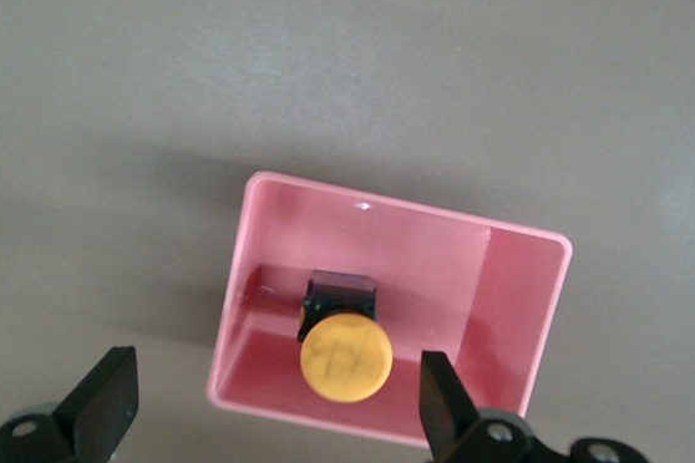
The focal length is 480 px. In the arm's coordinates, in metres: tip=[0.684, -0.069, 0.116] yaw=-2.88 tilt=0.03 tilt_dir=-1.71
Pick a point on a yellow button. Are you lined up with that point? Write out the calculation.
Yellow button: pixel (344, 360)
Going straight down, the gripper lands at: (291, 273)
Offset right in the picture ≈ 0.024 m
Offset up in the picture ≈ -0.016 m
Picture right, in the arm's axes = (cos(yaw), sin(yaw)) = (cos(-2.88), sin(-2.88)) = (-0.966, -0.259)
Picture up, in the arm's axes = (-sin(yaw), cos(yaw)) = (0.259, -0.966)
Move = offset right * picture right + offset up * picture up = 0.024 * (-0.966, -0.259) + (-0.016) * (0.259, -0.966) = (-0.027, 0.009) m
Target = tip + move = (0.684, -0.069) + (-0.027, 0.009) = (0.657, -0.060) m
Length of the move = sqrt((-0.027)^2 + 0.009^2) = 0.028 m
Lined up (within 0.02 m)? 0.028 >= 0.02, so no
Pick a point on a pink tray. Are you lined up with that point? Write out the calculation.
Pink tray: pixel (510, 310)
Going straight down, the gripper lands at: (291, 273)
Offset right in the picture ≈ 0.111 m
Offset up in the picture ≈ -0.011 m
Picture right, in the arm's axes = (cos(yaw), sin(yaw)) = (cos(-2.88), sin(-2.88)) = (-0.966, -0.259)
Picture up, in the arm's axes = (-sin(yaw), cos(yaw)) = (0.259, -0.966)
Move = offset right * picture right + offset up * picture up = 0.111 * (-0.966, -0.259) + (-0.011) * (0.259, -0.966) = (-0.110, -0.018) m
Target = tip + move = (0.684, -0.069) + (-0.110, -0.018) = (0.574, -0.087) m
Length of the move = sqrt((-0.110)^2 + (-0.018)^2) = 0.111 m
Lined up (within 0.02 m)? 0.111 >= 0.02, so no
